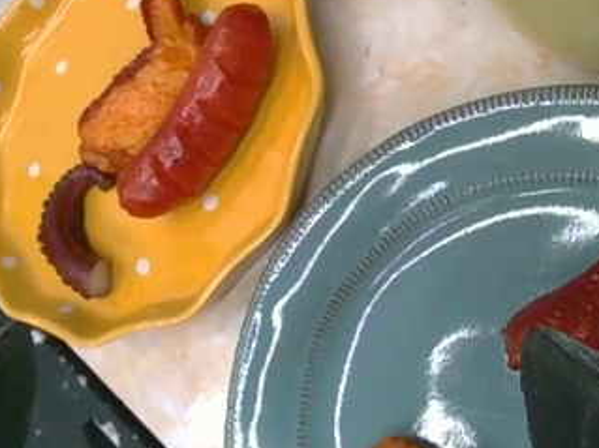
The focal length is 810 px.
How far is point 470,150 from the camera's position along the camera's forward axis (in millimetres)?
274

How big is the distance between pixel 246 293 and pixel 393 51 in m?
0.111

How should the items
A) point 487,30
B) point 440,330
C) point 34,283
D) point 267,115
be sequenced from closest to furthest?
point 440,330 → point 487,30 → point 267,115 → point 34,283

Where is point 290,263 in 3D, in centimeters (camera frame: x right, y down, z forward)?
(-0.4, 1.4, 29.5)

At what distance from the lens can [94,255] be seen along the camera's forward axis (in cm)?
34.2

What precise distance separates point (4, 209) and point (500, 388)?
246mm

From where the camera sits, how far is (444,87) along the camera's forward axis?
30.3 centimetres

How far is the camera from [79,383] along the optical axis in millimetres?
355

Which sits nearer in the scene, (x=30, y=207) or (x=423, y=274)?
(x=423, y=274)

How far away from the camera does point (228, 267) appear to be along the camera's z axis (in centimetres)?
30.3

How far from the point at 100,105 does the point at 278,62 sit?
3.04 inches

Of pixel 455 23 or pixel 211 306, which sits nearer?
pixel 455 23

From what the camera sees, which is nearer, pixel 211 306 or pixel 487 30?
pixel 487 30

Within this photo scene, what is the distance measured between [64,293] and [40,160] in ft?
0.229

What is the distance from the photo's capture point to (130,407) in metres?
0.341

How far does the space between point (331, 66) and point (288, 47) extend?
1.9cm

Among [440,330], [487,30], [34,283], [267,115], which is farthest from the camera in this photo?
[34,283]

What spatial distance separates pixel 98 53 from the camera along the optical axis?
0.380 meters

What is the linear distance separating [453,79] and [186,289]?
0.132m

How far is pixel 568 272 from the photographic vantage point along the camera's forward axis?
259mm

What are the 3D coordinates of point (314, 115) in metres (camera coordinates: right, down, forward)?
(0.005, -0.040, 0.300)

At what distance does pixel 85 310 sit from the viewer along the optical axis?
0.345 metres

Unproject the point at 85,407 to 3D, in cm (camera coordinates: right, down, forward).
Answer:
(-9.3, 8.0, 35.1)
